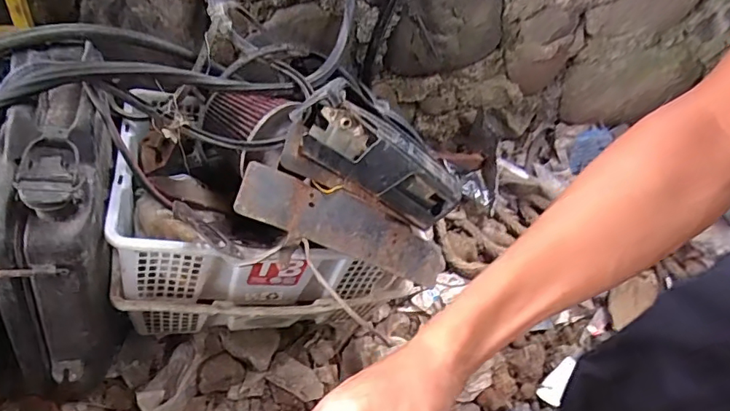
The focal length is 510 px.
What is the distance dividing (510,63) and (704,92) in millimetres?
830

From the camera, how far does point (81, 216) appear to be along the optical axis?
58.2 cm

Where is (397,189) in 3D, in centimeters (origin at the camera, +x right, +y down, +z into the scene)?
(4.5, -2.3, 74.2)

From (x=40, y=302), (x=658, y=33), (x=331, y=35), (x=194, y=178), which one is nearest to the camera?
(x=40, y=302)

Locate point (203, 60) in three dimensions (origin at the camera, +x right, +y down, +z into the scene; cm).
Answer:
(-24.0, -21.5, 74.3)

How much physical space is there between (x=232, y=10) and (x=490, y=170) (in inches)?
26.44

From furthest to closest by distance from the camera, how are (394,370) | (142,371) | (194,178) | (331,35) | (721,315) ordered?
(331,35) > (142,371) > (194,178) > (721,315) > (394,370)

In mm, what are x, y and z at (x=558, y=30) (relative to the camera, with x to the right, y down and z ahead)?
(391, -355, 1085)

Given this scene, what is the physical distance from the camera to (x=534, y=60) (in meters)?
1.13

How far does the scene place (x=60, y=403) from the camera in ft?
2.69

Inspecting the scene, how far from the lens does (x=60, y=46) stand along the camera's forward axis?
0.68 meters

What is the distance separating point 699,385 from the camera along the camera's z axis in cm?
59.5

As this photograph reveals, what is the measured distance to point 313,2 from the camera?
92.6 centimetres

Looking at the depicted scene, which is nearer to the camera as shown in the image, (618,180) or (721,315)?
(618,180)

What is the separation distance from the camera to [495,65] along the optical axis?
3.703 feet

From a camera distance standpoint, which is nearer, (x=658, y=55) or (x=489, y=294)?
(x=489, y=294)

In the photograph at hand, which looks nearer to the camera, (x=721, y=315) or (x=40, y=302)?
(x=721, y=315)

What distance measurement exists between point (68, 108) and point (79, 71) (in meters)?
0.11

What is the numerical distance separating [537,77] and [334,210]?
69.4 centimetres

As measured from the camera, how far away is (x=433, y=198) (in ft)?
2.53

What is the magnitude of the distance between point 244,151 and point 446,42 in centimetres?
54.1

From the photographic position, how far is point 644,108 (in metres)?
1.27

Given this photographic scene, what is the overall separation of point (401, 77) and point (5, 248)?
80.5cm
